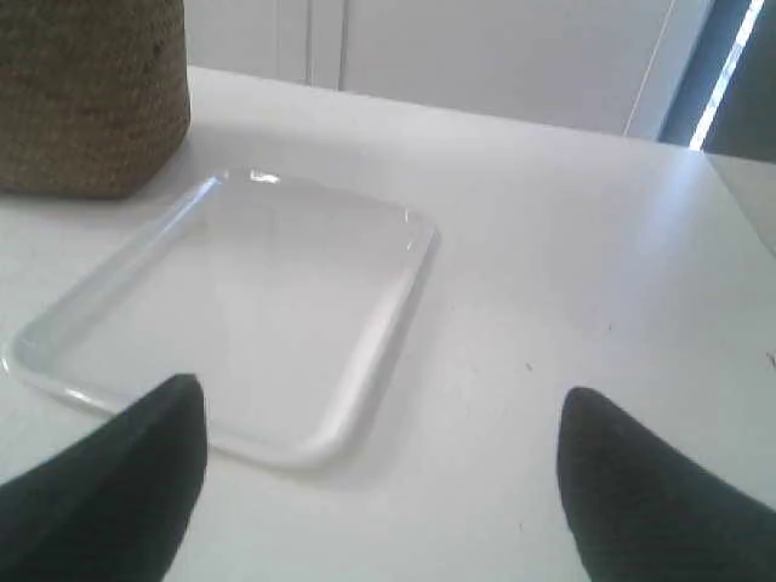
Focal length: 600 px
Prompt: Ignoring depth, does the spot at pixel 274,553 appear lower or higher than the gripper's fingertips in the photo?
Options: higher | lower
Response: lower

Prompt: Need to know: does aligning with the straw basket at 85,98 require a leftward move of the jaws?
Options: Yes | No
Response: Yes

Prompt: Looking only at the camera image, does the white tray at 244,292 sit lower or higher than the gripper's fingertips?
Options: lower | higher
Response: higher

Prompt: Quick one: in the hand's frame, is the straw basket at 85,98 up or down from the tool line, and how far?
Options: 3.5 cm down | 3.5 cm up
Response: 3.5 cm up

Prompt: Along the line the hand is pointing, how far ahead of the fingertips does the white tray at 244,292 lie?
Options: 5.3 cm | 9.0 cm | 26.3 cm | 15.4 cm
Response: 26.3 cm

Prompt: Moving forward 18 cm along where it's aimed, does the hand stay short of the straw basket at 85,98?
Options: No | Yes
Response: Yes

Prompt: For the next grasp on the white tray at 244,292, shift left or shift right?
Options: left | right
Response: left

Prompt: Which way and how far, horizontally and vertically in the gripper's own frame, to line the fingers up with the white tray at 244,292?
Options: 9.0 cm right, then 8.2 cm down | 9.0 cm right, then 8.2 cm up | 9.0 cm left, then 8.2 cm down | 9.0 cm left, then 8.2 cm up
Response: 9.0 cm left, then 8.2 cm down

